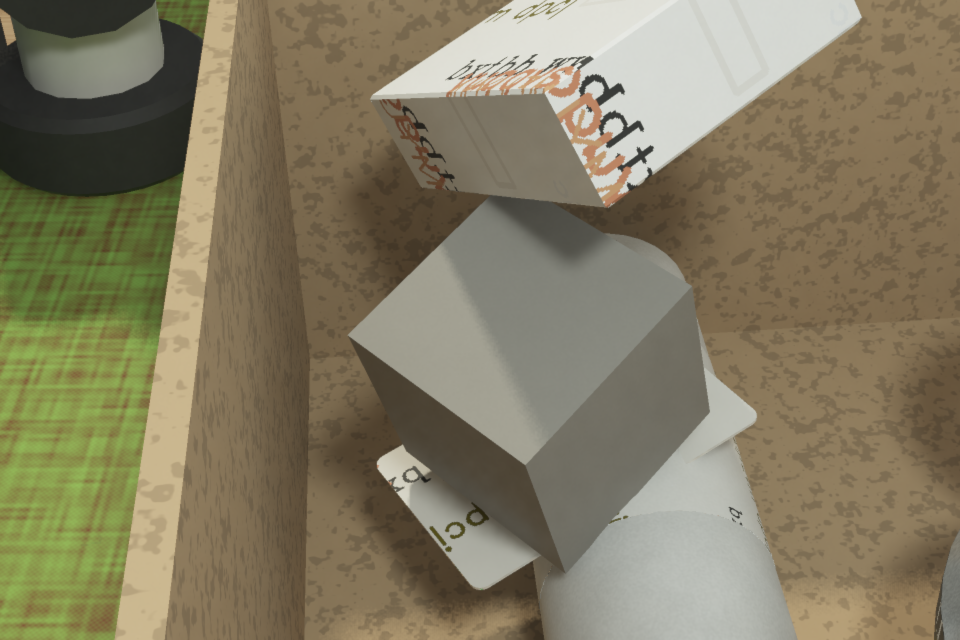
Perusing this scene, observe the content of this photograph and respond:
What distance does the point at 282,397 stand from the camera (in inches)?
14.66

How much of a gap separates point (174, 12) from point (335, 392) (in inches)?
11.63

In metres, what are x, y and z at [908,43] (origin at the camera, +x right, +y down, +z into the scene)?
(0.127, -0.082, 0.427)

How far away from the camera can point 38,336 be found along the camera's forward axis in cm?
50.1

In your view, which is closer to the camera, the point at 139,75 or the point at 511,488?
the point at 511,488

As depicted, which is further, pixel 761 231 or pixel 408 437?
pixel 761 231

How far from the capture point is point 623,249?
32.4 centimetres

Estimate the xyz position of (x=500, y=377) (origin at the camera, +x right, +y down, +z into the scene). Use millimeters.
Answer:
(4, 12, 312)

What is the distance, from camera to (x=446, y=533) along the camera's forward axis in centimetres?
35.7

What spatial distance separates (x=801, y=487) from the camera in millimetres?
434

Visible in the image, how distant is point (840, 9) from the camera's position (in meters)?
0.31

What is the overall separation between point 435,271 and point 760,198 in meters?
0.16

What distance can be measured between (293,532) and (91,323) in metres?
0.16

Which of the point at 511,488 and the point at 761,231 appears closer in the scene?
the point at 511,488

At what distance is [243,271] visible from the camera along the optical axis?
0.984ft

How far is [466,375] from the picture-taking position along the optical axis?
0.31 meters

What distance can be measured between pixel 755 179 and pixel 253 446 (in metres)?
0.22

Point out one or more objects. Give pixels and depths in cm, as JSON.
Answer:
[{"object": "box", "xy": [593, 90], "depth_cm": 28.3}]
